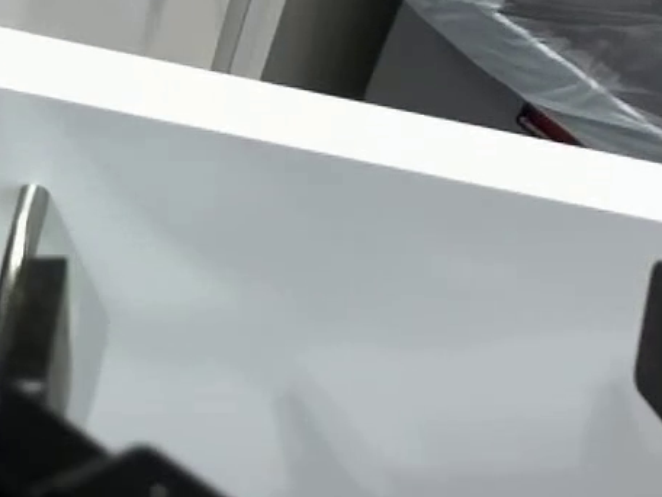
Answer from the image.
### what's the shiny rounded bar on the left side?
It looks like a metal handle on the white panel.

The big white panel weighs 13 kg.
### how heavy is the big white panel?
13 kg

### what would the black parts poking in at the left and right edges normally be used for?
They look like gripper fingers, used for grasping and holding things.

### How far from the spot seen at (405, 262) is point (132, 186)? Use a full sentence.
The direct distance between point (132, 186) and the spot seen at (405, 262) works out to 2.9 inches.

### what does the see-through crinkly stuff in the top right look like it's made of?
Clear plastic film

